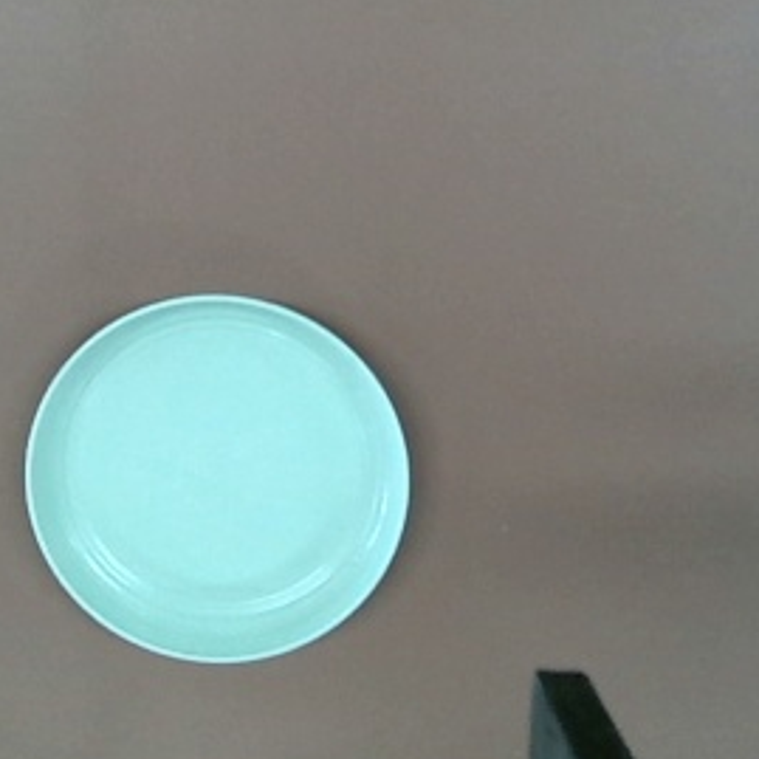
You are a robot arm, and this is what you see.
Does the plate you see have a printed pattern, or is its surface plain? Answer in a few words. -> Plain and glossy
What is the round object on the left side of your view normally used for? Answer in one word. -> Serving
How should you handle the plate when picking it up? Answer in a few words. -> Grip the rim gently
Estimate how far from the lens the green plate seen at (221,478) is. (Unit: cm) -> about 58.3 centimeters
